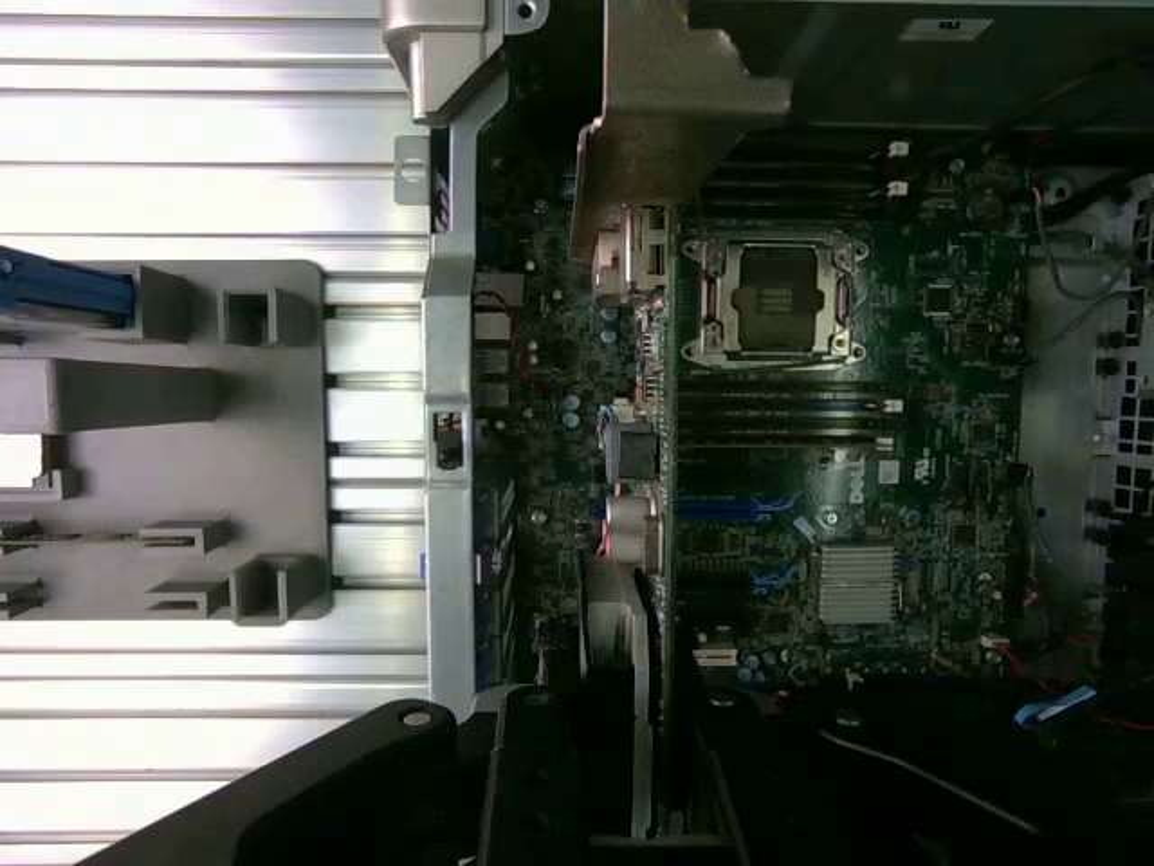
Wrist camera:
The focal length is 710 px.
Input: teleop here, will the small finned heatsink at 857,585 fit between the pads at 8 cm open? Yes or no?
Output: yes
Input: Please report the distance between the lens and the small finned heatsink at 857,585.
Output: 15.8 in
